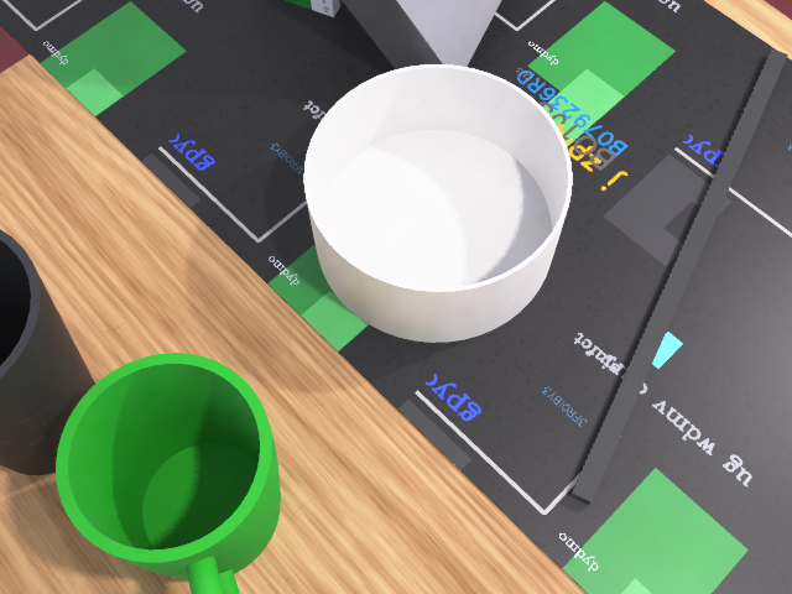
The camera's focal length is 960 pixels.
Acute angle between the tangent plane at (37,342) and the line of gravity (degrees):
5
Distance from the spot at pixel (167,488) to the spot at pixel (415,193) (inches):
6.8
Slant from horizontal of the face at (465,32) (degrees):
54
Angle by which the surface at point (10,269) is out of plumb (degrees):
5
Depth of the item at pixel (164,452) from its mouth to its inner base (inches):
3.0
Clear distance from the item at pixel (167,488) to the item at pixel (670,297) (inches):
4.6
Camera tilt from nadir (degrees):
25
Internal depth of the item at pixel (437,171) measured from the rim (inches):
1.8
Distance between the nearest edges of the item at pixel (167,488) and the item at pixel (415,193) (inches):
2.7
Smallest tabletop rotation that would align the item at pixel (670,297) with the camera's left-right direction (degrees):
62
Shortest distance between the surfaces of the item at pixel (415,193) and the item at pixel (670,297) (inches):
1.9
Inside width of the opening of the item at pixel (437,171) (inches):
4.2
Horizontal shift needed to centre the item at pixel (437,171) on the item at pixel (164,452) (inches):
6.2
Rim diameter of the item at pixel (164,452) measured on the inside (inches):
2.5
